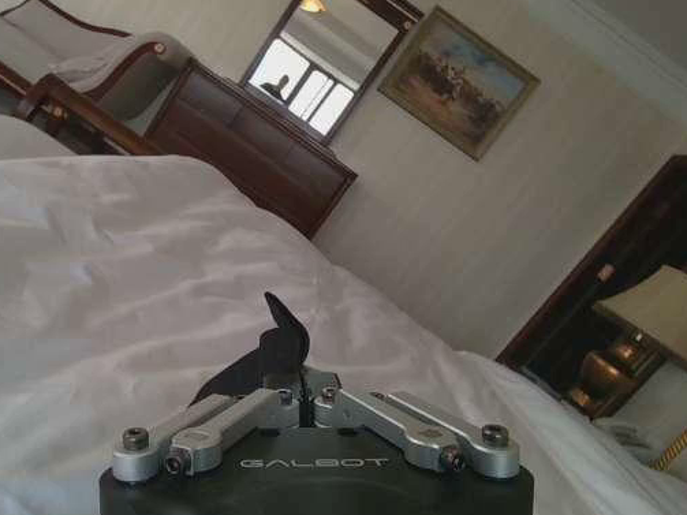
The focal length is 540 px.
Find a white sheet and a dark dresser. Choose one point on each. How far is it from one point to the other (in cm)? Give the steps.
White sheet: pixel (27, 309), depth: about 44.4 cm
Dark dresser: pixel (209, 120), depth: about 305.7 cm
Gap in the image plane: about 83.6 cm
Depth gap = 305.7 - 44.4 = 261.3 cm
Total distance = sqrt(gap in the image plane^2 + depth gap^2) = sqrt(83.6^2 + 261.3^2) = 274.3 cm
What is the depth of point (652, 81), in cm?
326.8
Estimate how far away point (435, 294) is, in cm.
363.5
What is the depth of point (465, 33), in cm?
328.8
